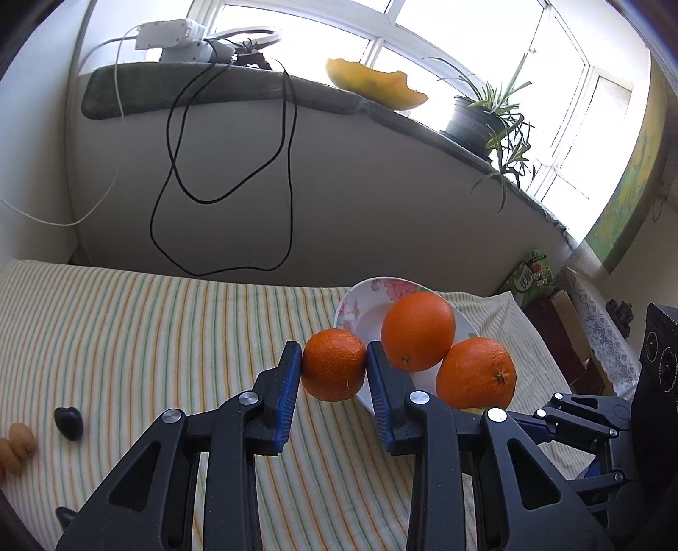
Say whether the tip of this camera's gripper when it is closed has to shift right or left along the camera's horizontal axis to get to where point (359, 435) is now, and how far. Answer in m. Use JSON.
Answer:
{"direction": "right", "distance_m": 0.019}

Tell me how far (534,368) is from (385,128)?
1.437 feet

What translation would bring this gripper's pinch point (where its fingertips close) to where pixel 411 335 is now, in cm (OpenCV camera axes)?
(6.0, 0.6, 6.2)

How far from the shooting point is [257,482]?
124 millimetres

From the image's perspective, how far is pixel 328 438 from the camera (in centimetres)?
16.3

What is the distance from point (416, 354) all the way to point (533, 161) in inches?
80.05

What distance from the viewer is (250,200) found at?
376mm

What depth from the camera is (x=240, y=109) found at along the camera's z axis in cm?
27.2

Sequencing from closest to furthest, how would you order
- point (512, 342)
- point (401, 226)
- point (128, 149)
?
point (128, 149)
point (512, 342)
point (401, 226)

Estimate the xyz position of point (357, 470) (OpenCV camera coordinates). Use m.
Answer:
(0.016, 0.135, 0.150)

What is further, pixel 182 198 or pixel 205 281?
pixel 182 198

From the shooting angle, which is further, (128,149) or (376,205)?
(376,205)

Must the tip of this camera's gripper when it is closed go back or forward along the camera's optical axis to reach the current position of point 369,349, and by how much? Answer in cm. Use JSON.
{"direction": "back", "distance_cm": 1.9}

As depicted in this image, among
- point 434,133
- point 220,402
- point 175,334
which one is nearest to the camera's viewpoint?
point 220,402

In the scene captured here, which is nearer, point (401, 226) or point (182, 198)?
point (182, 198)

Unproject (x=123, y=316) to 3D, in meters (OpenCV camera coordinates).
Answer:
(-0.175, 0.029, 0.163)

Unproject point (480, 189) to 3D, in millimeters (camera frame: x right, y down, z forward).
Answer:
(315, -198, 472)

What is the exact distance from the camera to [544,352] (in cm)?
33.1

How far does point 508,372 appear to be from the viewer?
159 mm

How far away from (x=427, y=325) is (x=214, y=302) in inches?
7.12

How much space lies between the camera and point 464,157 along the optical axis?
1.341 feet

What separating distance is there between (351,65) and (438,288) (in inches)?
23.05

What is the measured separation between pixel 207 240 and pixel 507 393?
1.475 ft

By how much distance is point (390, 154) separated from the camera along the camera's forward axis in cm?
38.0

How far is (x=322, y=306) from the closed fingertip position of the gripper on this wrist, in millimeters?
128

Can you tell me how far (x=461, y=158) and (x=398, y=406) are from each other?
1.592 feet

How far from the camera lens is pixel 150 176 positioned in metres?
0.291
